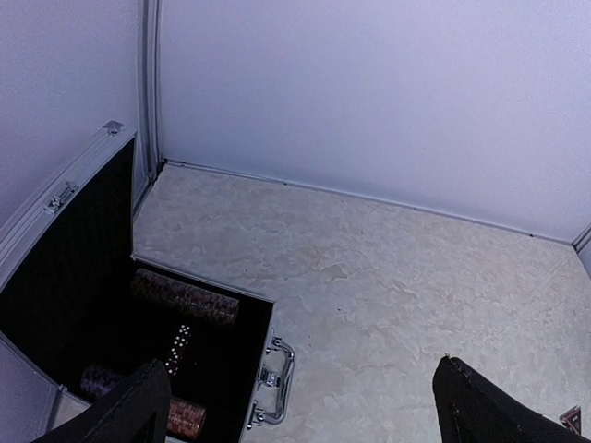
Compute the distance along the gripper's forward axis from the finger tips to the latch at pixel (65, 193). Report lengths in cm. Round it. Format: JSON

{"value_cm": 11}

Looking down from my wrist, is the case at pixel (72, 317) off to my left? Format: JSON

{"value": true}

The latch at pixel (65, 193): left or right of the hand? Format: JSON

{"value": "left"}

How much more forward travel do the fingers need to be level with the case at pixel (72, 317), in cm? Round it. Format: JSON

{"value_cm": 15}

